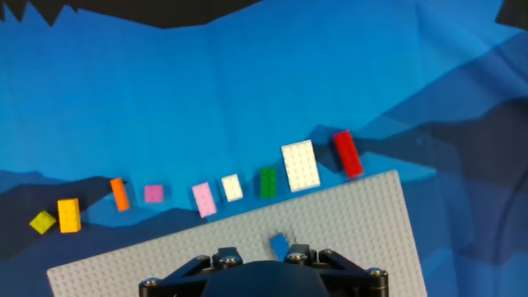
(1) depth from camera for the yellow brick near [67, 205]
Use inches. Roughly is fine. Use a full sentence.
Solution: Measured from the camera, the yellow brick near [67, 205] is 15 in away.
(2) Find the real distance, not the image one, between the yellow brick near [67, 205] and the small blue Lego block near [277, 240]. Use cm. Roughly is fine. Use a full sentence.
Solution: Between the yellow brick near [67, 205] and the small blue Lego block near [277, 240], the distance is 22 cm.
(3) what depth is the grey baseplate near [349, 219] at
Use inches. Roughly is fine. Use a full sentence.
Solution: From the lens, the grey baseplate near [349, 219] is about 16 in away.
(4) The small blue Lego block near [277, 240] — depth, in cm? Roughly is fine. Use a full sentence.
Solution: The distance between the lens and the small blue Lego block near [277, 240] is 40 cm.
